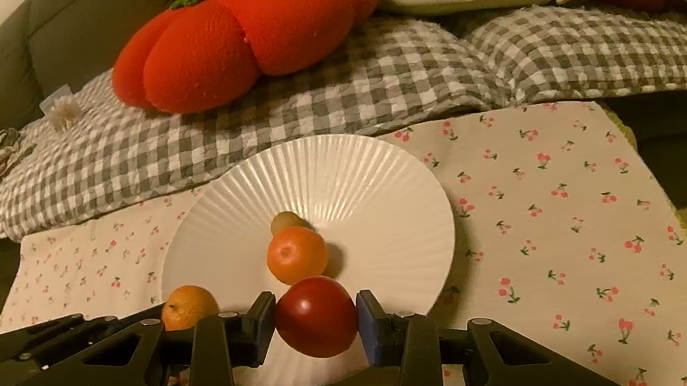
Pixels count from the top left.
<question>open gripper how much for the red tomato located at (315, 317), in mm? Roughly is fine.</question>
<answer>33 mm.</answer>
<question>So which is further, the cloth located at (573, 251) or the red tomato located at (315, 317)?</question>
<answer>The cloth.</answer>
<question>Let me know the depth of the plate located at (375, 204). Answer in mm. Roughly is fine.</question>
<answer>260 mm.</answer>
